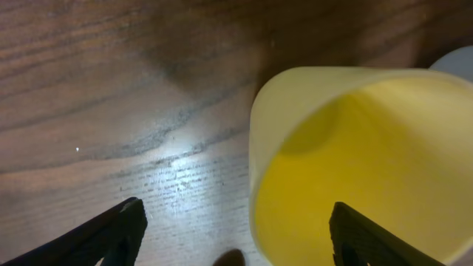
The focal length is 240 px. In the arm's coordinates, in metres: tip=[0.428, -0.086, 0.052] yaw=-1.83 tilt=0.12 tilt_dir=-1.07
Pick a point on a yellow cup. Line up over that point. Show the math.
Yellow cup: at (344, 111)
Going straight down, the gripper lands at: (226, 153)
Offset right in the image ≈ 0.069 m
Offset up in the image ≈ 0.029 m
Image right, in the arm's axes = (cos(yaw), sin(yaw)) = (cos(-1.83), sin(-1.83)) = (-0.256, -0.967)
Image up, in the arm's axes = (-sin(yaw), cos(yaw)) = (0.967, -0.256)
Move = offset right × image right + offset up × image up = 0.069 × (-0.256, -0.967) + 0.029 × (0.967, -0.256) = (0.010, -0.074) m
Target = tip + move = (0.428, -0.086) + (0.010, -0.074) = (0.438, -0.160) m
Distance to move = √(0.010² + (-0.074)²) = 0.075 m
Lined up already (within 0.02 m)? 0.075 ≥ 0.02, so no
